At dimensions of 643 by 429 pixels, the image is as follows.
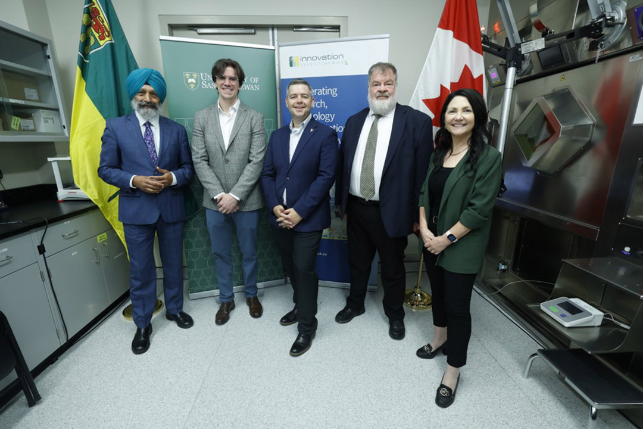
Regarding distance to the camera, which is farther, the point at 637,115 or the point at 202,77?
the point at 202,77

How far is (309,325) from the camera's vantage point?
1.95 m

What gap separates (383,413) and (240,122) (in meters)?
1.94

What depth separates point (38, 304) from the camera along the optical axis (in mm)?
1749

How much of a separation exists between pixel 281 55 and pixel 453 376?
257 cm

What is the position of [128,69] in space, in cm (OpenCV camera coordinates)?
(-154, -116, 232)

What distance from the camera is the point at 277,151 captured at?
73.2 inches

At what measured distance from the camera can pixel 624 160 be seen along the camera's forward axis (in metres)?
1.60

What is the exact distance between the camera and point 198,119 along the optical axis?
2.03m

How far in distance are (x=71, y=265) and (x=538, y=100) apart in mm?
3523

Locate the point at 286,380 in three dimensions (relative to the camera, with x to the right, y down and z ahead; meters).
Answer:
(-0.20, 0.97, 1.70)

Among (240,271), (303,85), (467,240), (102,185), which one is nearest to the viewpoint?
(467,240)

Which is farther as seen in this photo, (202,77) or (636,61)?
(202,77)

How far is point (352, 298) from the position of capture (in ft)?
7.38

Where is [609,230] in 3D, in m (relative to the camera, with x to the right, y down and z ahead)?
(1.67, 0.09, 1.67)

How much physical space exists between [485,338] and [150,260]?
2.40m

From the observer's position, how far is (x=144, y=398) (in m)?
1.59

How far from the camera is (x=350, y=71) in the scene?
2322 mm

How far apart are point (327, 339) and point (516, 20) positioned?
9.77 feet

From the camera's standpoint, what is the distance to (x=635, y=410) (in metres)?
1.42

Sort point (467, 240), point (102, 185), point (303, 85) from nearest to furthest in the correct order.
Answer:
1. point (467, 240)
2. point (303, 85)
3. point (102, 185)

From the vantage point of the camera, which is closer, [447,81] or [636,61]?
[636,61]

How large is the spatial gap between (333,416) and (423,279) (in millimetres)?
1821
